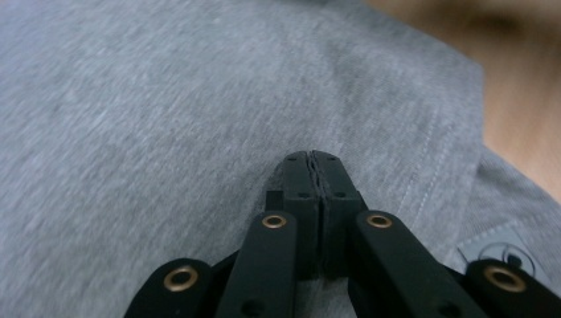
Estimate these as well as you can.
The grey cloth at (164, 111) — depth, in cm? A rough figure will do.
Maybe 10 centimetres.
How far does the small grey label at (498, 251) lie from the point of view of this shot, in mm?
Depth: 93 millimetres.
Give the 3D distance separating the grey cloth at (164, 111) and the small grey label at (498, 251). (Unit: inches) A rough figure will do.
The distance is about 5 inches.
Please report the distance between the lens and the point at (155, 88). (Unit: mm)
Roughly 102 millimetres.
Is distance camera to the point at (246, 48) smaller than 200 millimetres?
yes
